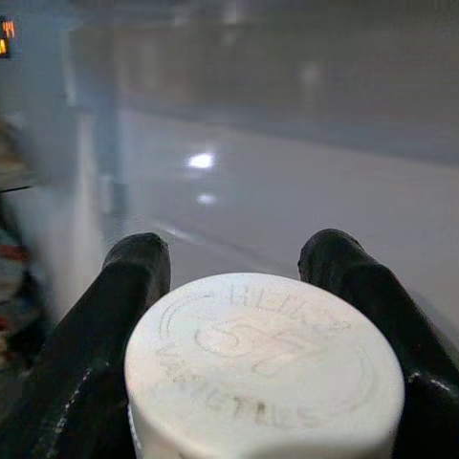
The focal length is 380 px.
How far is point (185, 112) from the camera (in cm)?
25.4
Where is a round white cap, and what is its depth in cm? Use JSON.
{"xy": [249, 365], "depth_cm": 5.6}
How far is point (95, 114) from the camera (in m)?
0.307
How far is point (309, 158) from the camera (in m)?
0.192
